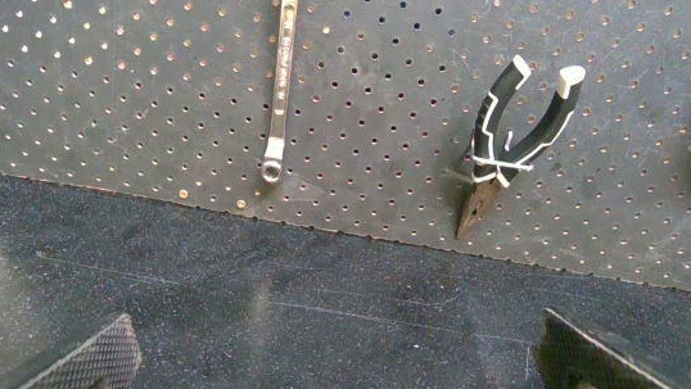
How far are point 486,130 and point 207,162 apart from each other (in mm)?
225

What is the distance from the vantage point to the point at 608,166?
0.343 metres

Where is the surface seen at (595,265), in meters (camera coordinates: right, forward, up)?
(0.225, 0.386, -0.064)

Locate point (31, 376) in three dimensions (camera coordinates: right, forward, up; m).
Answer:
(-0.054, 0.069, -0.031)

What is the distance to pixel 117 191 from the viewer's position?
1.206 feet

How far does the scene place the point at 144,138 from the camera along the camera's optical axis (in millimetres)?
344

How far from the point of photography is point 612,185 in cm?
35.0

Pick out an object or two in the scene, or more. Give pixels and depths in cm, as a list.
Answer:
- wrench (284, 68): 30.7 cm

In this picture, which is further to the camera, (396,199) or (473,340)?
(396,199)

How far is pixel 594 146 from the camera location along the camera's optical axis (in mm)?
336

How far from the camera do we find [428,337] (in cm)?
29.8

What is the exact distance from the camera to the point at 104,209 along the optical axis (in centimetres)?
34.8

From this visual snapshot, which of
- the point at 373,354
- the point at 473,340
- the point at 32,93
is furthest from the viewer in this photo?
the point at 32,93

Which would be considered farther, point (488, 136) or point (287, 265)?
point (287, 265)

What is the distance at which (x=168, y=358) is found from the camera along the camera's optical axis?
0.248 meters

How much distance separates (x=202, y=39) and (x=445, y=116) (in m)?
0.195

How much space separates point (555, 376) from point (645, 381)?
24 millimetres

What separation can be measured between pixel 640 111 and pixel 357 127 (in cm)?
21.4
